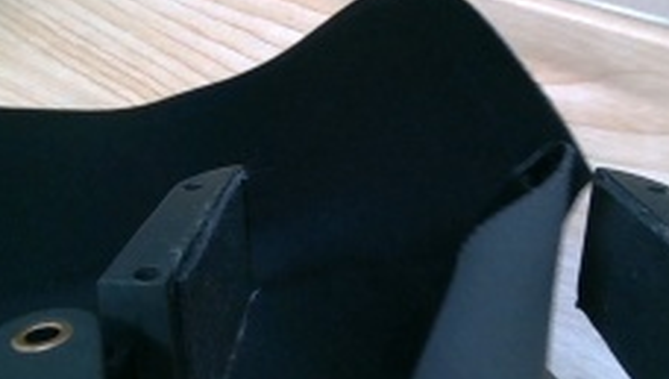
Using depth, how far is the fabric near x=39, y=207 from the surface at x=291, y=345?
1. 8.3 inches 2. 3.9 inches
2
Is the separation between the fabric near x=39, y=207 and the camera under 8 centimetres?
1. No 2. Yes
1
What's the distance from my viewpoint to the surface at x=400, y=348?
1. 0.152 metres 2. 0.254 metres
1
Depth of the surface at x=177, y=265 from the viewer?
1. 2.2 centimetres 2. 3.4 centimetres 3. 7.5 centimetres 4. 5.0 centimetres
3
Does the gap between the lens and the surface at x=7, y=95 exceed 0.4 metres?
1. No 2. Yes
1
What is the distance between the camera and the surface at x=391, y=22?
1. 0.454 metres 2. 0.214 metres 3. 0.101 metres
2
